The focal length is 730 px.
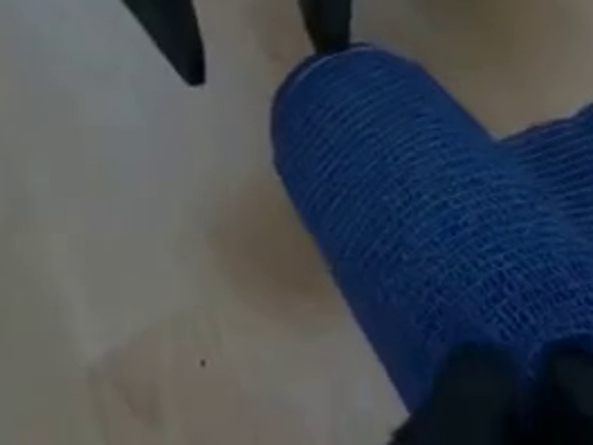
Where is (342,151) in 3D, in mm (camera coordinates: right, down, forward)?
(10, -14, 147)

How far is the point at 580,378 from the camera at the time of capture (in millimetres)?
84

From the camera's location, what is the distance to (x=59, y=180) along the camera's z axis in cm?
25.4

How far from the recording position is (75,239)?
235mm

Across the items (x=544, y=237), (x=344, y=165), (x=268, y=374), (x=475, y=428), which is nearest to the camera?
(x=475, y=428)

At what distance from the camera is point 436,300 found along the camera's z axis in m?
0.115

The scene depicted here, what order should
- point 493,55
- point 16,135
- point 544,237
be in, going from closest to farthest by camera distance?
1. point 544,237
2. point 493,55
3. point 16,135

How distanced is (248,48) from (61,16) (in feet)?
0.324

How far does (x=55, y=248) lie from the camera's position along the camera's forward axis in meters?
0.236

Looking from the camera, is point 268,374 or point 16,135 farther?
point 16,135

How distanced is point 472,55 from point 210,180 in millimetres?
86

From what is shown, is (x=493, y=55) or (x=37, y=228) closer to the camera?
(x=493, y=55)

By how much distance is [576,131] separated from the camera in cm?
17.4

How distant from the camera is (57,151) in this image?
0.864ft

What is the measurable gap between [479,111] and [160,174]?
100 mm

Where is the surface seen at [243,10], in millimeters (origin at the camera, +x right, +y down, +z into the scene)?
(-17, -74, 267)

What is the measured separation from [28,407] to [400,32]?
14.9 centimetres

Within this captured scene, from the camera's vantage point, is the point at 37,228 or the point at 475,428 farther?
the point at 37,228

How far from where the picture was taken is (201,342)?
192 mm

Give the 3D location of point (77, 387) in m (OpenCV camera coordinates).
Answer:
(-0.055, 0.043, 0.202)

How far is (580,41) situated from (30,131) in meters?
0.189

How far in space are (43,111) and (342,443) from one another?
17.8cm

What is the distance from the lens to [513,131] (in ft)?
0.610
